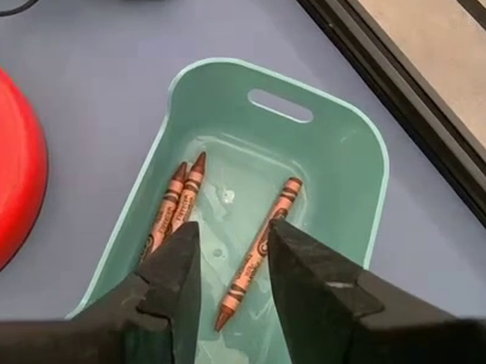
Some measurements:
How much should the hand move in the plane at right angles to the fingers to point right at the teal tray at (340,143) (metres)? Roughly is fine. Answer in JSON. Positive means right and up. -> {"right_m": 0.06, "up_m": 0.00}
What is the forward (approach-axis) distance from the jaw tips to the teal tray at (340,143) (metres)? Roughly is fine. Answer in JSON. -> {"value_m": 0.09}
